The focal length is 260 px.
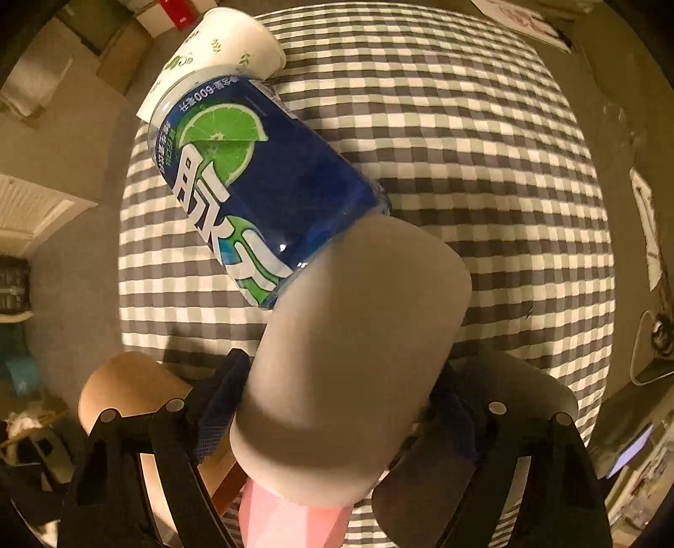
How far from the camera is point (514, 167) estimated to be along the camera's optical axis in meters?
0.129

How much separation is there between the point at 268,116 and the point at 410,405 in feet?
0.366

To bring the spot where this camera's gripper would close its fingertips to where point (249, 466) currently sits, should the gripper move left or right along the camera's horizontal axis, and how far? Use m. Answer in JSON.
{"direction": "left", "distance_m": 0.033}

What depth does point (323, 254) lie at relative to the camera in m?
0.082

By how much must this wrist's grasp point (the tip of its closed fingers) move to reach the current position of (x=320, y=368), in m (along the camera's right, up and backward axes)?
(-0.006, 0.011, 0.053)

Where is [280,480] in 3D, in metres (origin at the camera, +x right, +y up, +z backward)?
(-0.019, -0.068, -0.069)

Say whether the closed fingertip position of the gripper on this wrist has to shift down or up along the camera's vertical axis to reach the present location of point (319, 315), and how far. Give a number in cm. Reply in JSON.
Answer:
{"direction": "up", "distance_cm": 2.7}

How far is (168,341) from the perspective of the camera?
0.142 meters

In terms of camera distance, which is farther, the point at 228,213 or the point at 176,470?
the point at 228,213

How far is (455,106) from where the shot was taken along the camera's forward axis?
0.131 meters

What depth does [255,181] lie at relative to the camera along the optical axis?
0.074 meters

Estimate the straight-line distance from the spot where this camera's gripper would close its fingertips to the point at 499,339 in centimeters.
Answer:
9.5

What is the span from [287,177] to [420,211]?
8.5cm

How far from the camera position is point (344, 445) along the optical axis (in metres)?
0.071

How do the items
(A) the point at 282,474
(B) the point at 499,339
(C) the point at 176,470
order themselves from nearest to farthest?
(C) the point at 176,470 → (A) the point at 282,474 → (B) the point at 499,339

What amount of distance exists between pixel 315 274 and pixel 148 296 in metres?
0.138

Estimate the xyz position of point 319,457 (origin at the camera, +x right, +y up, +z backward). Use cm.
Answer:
(-0.6, -5.6, -7.0)

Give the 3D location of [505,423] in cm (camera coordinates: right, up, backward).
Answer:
(5.3, -4.4, -6.0)

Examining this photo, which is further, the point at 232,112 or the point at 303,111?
the point at 303,111

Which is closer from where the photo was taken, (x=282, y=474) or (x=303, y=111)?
(x=282, y=474)

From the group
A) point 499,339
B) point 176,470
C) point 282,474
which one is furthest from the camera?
point 499,339

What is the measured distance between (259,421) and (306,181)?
81 millimetres

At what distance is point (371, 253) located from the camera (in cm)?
8.2

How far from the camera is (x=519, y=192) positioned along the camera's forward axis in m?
0.129

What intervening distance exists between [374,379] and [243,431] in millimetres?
52

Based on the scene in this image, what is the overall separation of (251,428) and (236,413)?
0.011 metres

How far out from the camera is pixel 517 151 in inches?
5.05
